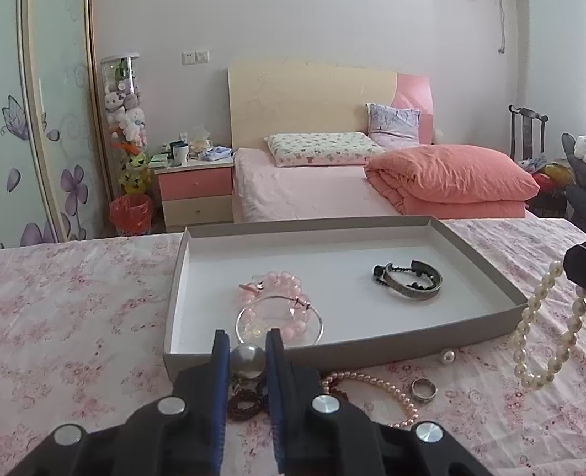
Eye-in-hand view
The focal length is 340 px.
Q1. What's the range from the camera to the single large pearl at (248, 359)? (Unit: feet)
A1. Roughly 0.4 feet from the viewpoint.

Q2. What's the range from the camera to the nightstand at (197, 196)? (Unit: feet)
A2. Roughly 6.4 feet from the viewpoint.

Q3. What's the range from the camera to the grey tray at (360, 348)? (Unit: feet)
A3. Roughly 0.8 feet from the viewpoint.

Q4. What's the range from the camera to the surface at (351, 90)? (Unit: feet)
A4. Roughly 7.1 feet from the viewpoint.

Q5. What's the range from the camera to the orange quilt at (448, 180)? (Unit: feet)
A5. Roughly 3.9 feet from the viewpoint.

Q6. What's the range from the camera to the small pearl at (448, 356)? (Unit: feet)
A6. Roughly 0.8 feet from the viewpoint.

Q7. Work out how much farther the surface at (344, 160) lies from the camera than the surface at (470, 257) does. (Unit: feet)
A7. Looks like 4.9 feet.

